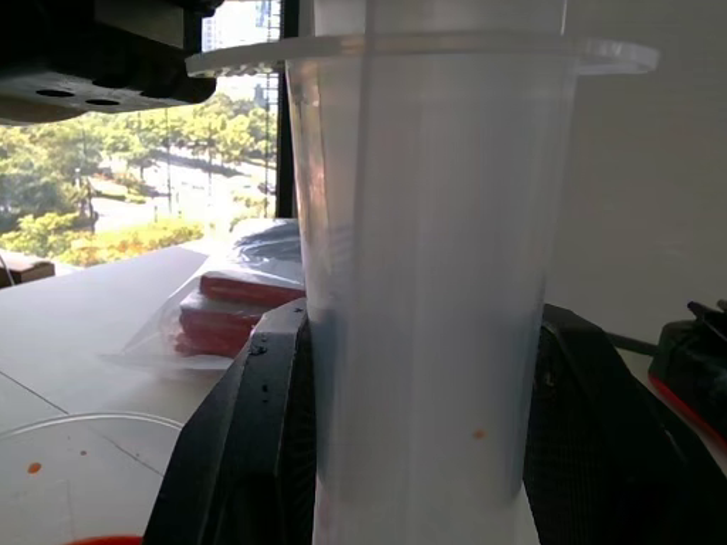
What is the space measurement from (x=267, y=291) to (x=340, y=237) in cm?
38.1

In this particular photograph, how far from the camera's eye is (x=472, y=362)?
74mm

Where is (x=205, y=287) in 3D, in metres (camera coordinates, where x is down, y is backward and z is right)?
(0.012, -0.450, -0.129)

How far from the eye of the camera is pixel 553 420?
2.91 inches

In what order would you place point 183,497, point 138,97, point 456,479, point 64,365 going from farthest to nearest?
point 64,365, point 138,97, point 456,479, point 183,497

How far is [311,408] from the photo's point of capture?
80 mm

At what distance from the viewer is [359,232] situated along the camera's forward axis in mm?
72

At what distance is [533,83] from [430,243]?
22 millimetres

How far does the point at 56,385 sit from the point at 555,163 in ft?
1.450

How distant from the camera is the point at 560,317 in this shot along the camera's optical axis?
3.14 inches

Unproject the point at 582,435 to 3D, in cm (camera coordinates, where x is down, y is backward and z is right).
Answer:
(1.9, -6.6, 2.5)

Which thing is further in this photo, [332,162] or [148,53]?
[148,53]

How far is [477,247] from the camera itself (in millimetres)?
71

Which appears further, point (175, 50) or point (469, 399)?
point (175, 50)

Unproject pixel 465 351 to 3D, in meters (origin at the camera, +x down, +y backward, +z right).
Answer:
(0.010, -0.074, 0.013)

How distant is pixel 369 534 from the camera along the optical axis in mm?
83

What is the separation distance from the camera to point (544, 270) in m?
0.078

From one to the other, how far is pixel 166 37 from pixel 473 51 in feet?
0.199

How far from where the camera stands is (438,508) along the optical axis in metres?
0.080

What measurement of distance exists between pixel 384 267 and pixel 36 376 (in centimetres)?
44.8

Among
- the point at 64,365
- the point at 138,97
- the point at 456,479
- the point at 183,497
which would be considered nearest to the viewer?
the point at 183,497

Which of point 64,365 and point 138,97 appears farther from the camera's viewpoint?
point 64,365

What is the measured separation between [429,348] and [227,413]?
27 millimetres
